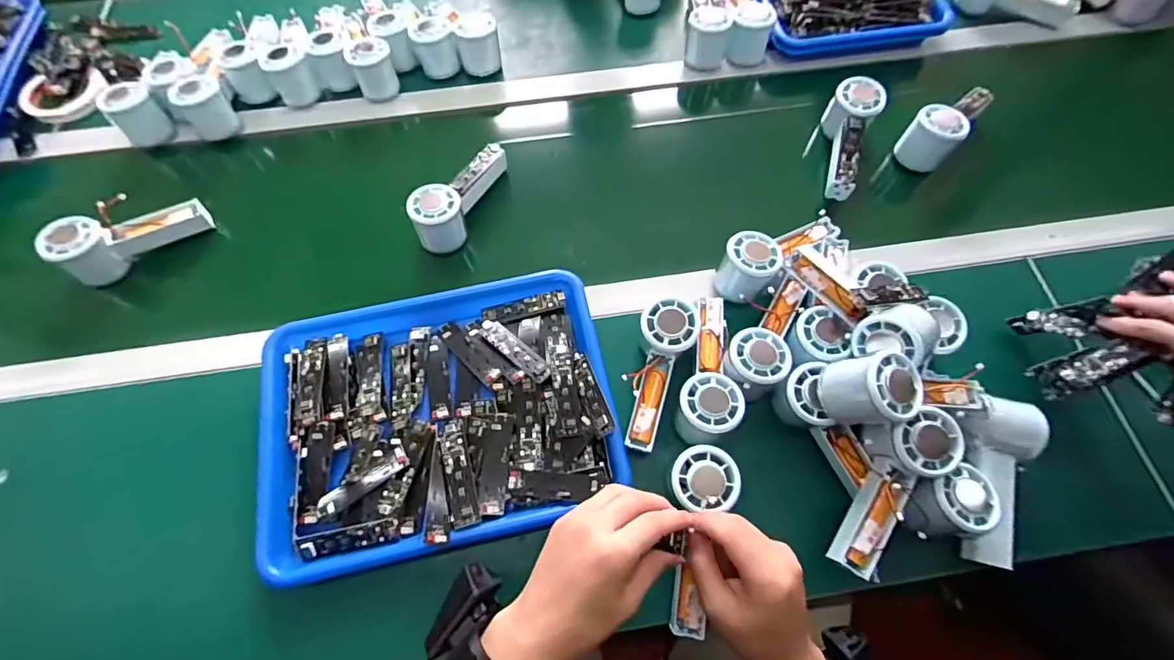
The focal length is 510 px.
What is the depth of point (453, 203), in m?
0.580
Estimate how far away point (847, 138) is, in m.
0.604
